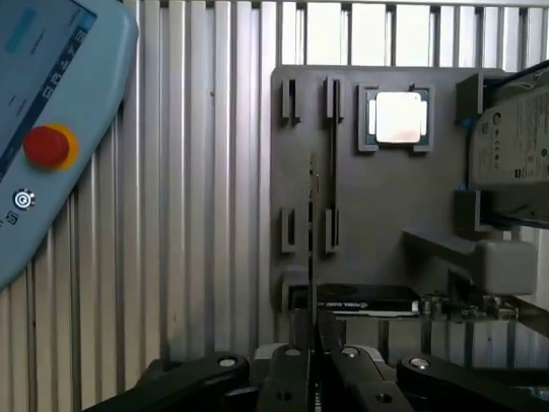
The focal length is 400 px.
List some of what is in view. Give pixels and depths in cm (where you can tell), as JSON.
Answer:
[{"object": "square silver processor chip", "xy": [398, 117], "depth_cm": 33.3}, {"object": "plate", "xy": [381, 213], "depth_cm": 35.0}, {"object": "hard drive", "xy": [538, 141], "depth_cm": 25.7}, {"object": "teach pendant", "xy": [15, 111], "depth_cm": 31.7}, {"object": "ram", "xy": [312, 244]}]

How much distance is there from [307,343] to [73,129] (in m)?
0.278

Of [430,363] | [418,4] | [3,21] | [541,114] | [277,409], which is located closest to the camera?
[277,409]

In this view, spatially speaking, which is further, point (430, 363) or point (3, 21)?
point (3, 21)

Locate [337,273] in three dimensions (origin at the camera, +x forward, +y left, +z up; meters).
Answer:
(0.351, -0.055, -0.059)

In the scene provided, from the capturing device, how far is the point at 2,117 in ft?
1.041

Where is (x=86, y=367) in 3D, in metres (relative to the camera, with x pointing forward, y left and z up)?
(0.357, 0.169, -0.146)

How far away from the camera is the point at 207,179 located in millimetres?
356

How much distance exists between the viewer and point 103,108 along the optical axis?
0.315 meters

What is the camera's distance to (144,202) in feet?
1.162

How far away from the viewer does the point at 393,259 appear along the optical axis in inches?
13.83

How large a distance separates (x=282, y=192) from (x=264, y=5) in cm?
16.5

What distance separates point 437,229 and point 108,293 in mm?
299

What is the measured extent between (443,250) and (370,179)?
10.1cm

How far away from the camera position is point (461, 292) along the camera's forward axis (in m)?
0.338

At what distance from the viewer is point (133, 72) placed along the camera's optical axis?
35.0cm

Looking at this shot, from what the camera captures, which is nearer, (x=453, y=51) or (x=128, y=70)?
(x=128, y=70)

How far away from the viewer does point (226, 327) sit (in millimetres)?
359
